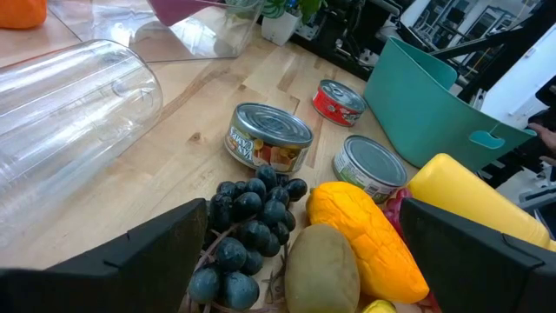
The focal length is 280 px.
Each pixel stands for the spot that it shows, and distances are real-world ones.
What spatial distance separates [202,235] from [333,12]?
0.647 m

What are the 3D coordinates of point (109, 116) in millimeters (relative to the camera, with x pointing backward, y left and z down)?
(-199, 122, -30)

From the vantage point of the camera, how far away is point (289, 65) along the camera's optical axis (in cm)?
54.4

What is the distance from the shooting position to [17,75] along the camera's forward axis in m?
0.155

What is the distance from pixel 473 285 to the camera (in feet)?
0.239

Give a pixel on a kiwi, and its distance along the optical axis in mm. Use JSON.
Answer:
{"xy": [321, 270], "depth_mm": 173}

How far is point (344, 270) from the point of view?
178 millimetres

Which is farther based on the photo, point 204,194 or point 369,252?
point 204,194

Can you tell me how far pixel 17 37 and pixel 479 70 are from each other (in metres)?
0.818

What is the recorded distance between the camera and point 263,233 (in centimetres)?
18.1

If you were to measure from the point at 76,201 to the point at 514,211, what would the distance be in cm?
39.7

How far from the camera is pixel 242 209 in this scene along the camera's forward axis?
18.9 cm

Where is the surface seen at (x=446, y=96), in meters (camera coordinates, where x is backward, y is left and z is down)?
(-0.382, -0.227, -0.086)

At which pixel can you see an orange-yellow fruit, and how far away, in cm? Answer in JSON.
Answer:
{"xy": [369, 235], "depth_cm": 21.0}

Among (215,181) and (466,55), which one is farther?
(466,55)

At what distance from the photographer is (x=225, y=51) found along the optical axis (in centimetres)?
44.7

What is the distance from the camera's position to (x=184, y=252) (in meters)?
0.086

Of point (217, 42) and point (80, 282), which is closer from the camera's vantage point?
point (80, 282)

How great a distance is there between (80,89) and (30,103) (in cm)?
3.0
